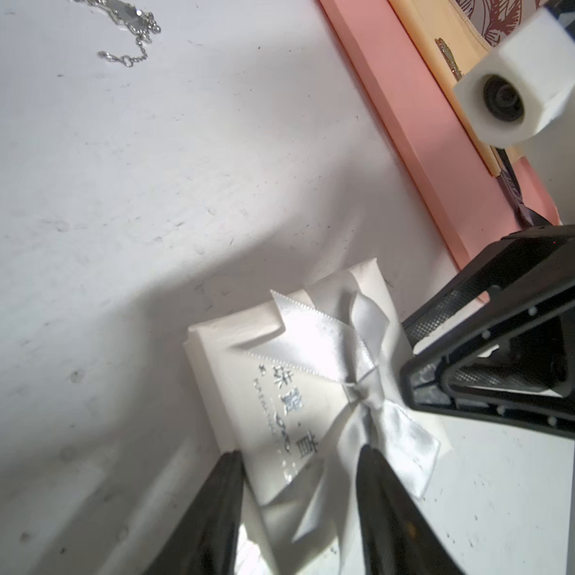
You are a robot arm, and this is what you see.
(1) What lateral offset do the fingertips have to make up to be aligned with the jewelry box at (291, 384)? Answer in mm. Format: JSON Positive means right.
Solution: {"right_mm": -3}
(2) How much more must the gripper move forward for its fingers to be level with the jewelry box at (291, 384)? Answer in mm. Format: JSON
Solution: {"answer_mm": 14}
(3) What vertical correction in the tool frame aligns the tool tip with the jewelry box at (291, 384)? Answer in mm. Format: JSON Positive means down.
Solution: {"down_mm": -15}
